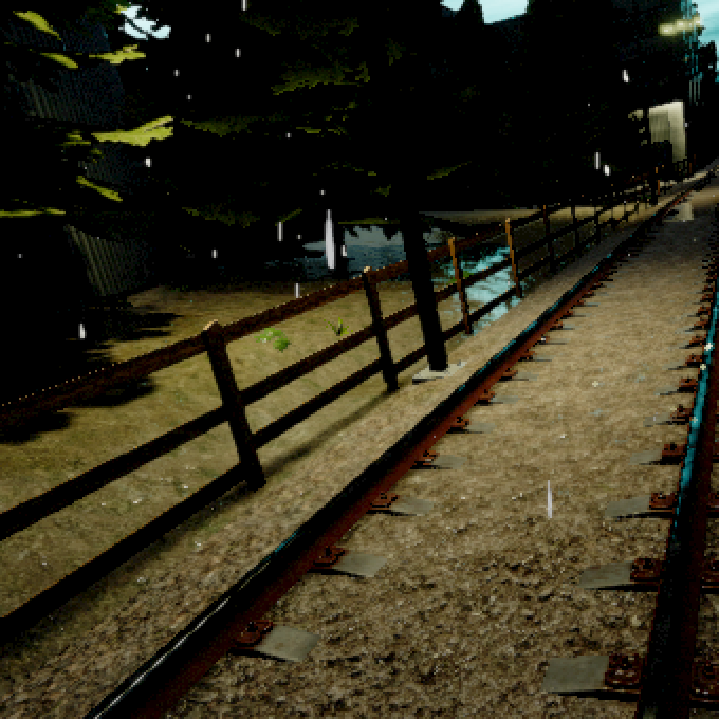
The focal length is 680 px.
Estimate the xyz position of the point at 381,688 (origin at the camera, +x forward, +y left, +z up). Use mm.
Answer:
(2760, -102, -1378)

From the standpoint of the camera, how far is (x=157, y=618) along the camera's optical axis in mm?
3903

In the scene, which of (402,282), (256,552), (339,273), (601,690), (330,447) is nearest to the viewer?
(601,690)

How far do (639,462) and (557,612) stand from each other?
162 cm

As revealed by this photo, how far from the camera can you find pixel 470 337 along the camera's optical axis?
32.6 ft

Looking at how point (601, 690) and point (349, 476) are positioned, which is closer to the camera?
point (601, 690)

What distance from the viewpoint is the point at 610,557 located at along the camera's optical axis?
3.22 metres

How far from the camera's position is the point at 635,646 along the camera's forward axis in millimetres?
2551

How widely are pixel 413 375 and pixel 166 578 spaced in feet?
15.1

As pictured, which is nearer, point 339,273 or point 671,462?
point 671,462

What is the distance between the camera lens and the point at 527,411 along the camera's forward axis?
5.70 metres

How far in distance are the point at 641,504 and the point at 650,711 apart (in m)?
1.78

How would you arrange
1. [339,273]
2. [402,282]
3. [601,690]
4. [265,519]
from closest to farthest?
[601,690]
[265,519]
[402,282]
[339,273]

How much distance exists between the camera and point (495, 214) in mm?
28254

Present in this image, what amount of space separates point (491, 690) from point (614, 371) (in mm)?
4323

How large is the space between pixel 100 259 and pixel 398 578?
11257mm

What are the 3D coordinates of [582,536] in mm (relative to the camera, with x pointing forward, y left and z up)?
(3492, -1222, -963)

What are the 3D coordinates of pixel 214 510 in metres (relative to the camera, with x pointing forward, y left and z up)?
(5.47, 1.10, -1.20)

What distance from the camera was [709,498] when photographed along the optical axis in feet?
11.1

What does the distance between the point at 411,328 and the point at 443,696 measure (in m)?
8.32

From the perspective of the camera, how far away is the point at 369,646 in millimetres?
3068

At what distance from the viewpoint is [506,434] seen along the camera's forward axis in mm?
5276

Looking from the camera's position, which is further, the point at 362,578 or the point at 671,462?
the point at 671,462
